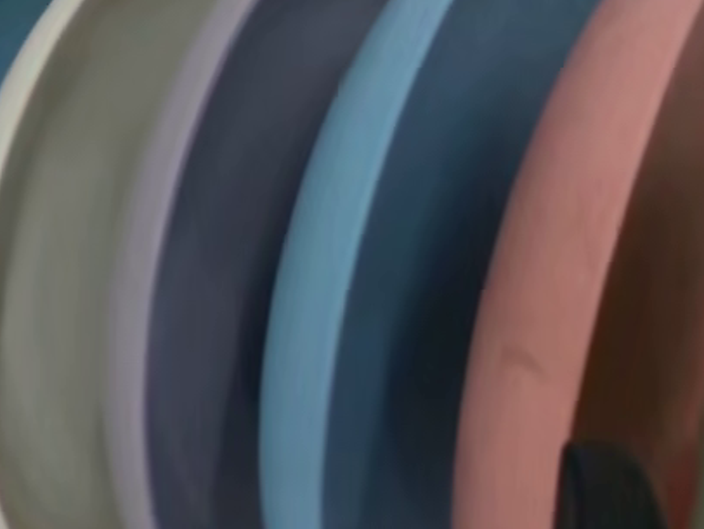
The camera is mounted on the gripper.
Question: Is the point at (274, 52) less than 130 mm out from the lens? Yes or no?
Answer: no

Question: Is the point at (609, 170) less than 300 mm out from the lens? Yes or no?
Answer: yes

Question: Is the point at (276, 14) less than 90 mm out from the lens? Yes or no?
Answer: no

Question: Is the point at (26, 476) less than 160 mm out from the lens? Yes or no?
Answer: no

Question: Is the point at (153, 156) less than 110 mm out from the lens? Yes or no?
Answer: no

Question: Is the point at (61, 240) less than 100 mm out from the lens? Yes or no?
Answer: no

